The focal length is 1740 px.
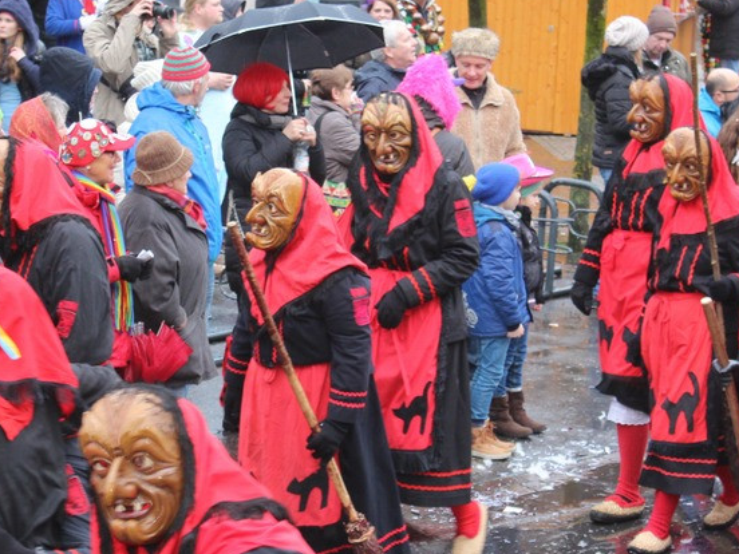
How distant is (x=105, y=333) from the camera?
20.6ft

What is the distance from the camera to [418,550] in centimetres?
800

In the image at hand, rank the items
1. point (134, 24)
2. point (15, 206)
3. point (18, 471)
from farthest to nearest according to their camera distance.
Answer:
point (134, 24)
point (15, 206)
point (18, 471)

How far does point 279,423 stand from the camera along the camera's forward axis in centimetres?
677

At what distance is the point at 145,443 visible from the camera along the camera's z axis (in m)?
3.64

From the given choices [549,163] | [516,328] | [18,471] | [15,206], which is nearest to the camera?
[18,471]

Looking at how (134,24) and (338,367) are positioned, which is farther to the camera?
(134,24)

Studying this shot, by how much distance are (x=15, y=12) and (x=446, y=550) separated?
586 cm

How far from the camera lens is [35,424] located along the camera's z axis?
15.2 ft

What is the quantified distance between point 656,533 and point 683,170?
1.66 m

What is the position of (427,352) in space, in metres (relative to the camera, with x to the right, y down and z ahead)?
(0.25, 0.32, 7.44)

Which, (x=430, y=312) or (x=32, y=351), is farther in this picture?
(x=430, y=312)

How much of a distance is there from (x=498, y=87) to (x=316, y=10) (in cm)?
196

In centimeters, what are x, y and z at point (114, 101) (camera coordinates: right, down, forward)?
(-179, -123, 1211)

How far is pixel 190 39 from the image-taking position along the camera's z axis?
1224cm

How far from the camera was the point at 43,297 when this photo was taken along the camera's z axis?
20.7 ft

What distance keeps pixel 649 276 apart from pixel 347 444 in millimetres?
1967

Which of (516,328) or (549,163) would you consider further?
(549,163)

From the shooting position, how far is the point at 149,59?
12.6 metres

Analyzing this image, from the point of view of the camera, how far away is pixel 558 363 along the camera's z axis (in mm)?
11393

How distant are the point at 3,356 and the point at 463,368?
3322mm

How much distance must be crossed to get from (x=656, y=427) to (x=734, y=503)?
784 millimetres

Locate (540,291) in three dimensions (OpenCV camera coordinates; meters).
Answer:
(0.97, 0.08, 9.90)
